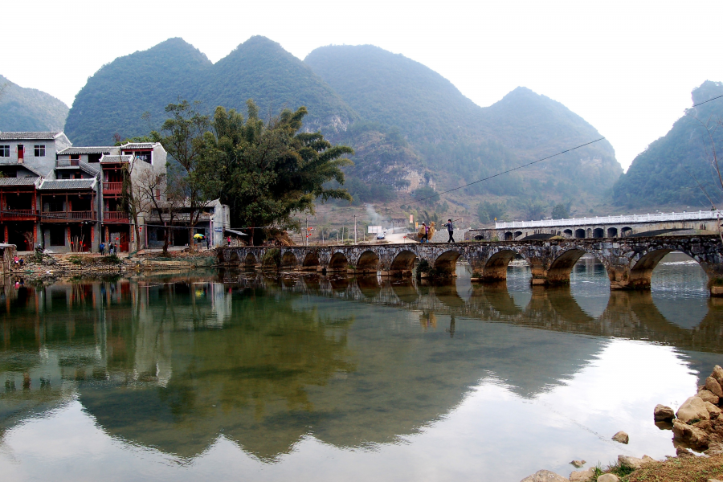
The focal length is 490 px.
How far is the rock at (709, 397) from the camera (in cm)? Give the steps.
Opposite edges: (699, 390), (718, 403)
True size ≈ 32.5 cm
Size in the image = √((718 − 699)² + (403 − 390)²) = 23 px
Depth = focal length × true size ÷ size in the image = 490 × 32.5 ÷ 23 = 692.4 cm
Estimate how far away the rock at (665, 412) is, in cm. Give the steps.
Opposite edges: (653, 413), (675, 413)
True size ≈ 31.7 cm
Size in the image = 675 − 653 = 22 px
Depth = focal length × true size ÷ size in the image = 490 × 31.7 ÷ 22 = 706.0 cm
